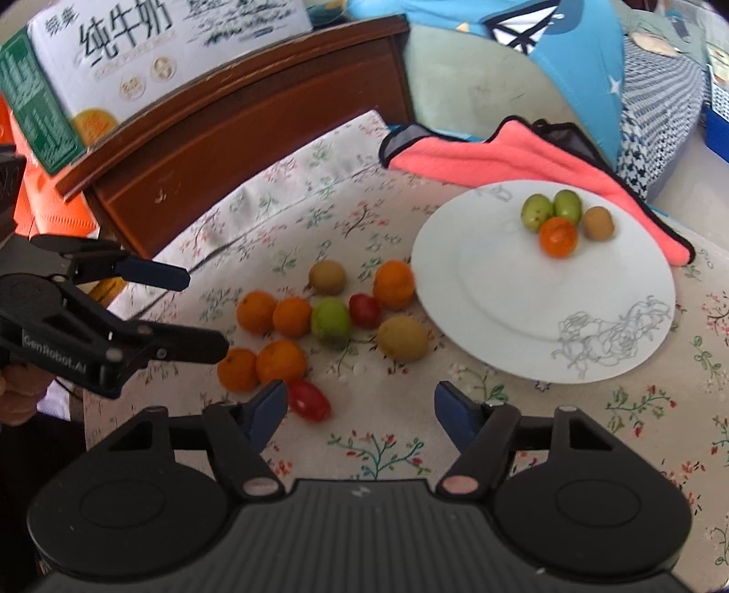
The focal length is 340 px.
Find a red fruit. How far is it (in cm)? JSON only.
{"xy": [307, 400], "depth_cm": 18.9}
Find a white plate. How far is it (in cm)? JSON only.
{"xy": [583, 318], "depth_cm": 18.4}
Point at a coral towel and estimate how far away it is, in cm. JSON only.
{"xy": [542, 151], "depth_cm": 26.8}
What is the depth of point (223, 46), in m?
0.30
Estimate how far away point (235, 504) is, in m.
0.05
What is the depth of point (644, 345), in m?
0.15
